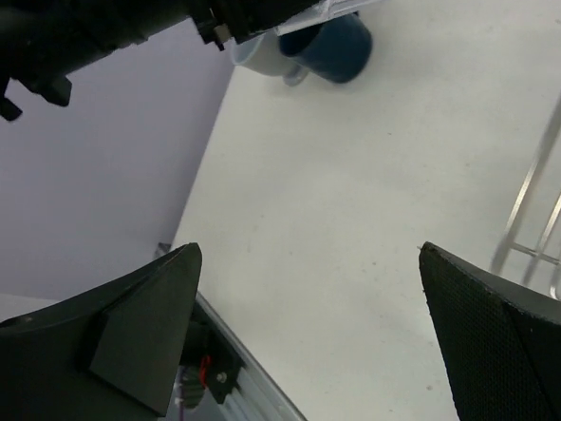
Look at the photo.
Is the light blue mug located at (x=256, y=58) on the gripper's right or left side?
Left.
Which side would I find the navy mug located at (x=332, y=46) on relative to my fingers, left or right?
Right.
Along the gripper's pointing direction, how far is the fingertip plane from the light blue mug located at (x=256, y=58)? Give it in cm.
38.5 cm.
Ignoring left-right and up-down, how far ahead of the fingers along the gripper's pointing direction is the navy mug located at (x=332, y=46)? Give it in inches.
12.7 in.
